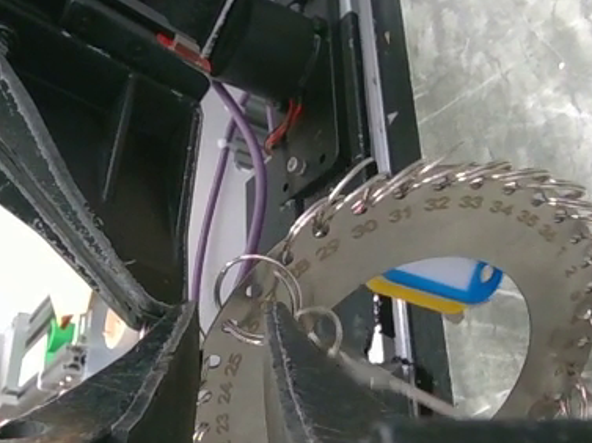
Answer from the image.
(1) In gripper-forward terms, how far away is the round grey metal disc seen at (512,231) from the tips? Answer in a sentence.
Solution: The round grey metal disc seen at (512,231) lies ahead of the gripper tips, along the gripper axis, by 3.3 cm.
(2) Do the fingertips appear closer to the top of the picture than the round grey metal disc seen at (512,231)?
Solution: No.
